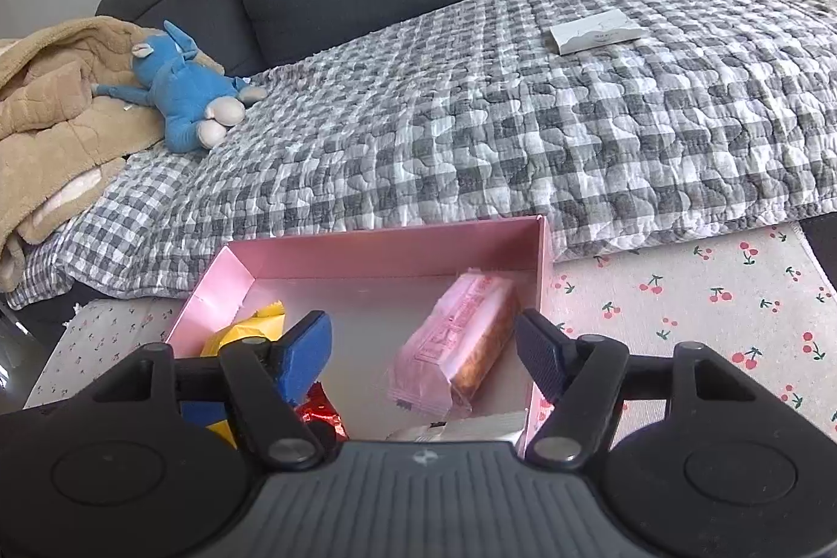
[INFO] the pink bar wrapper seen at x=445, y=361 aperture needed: 4.3 centimeters
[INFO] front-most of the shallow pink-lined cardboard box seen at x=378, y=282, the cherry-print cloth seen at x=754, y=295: the cherry-print cloth
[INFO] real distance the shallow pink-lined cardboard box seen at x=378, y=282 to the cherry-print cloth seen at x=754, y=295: 25.0 centimeters
